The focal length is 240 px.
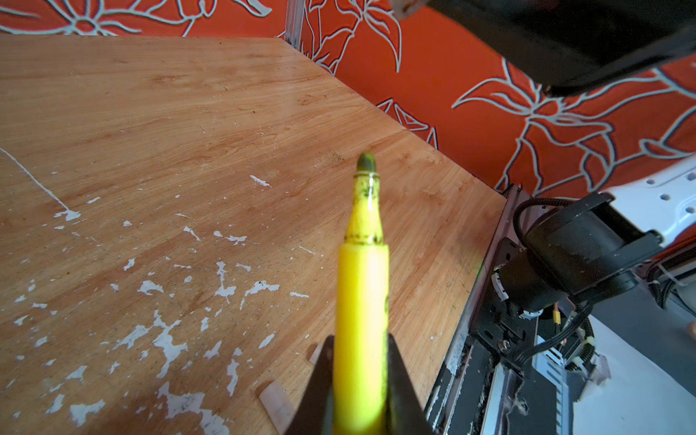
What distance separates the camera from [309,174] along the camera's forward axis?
1.201 feet

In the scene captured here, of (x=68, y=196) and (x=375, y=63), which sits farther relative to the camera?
(x=375, y=63)

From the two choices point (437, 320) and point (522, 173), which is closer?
point (437, 320)

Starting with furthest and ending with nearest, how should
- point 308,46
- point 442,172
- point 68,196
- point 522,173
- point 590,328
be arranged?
point 308,46 > point 522,173 > point 442,172 > point 590,328 > point 68,196

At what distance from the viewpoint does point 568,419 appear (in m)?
0.252

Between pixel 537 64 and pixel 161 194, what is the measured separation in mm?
334

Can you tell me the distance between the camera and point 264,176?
0.334 m

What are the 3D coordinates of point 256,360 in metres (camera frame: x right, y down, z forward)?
(-0.080, 0.116, 0.201)

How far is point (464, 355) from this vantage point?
269mm

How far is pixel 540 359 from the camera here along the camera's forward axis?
0.286 metres

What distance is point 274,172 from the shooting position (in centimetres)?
34.6

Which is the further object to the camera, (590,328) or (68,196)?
(590,328)

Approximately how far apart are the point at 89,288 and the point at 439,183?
46.9 centimetres

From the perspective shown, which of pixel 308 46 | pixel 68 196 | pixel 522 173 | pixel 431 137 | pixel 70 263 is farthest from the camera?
pixel 308 46

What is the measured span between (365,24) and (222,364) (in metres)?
0.705

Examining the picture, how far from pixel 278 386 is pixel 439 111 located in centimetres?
60.0

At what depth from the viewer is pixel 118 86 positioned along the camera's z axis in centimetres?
35.7

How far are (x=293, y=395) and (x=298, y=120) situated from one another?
393mm

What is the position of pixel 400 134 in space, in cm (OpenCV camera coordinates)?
(10.3, -15.4, 54.1)

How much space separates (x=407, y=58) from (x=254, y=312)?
0.605 metres

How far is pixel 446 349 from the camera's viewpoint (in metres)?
0.258

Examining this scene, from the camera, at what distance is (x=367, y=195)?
0.067 m

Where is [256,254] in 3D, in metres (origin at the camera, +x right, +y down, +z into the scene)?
(-0.104, 0.045, 0.259)
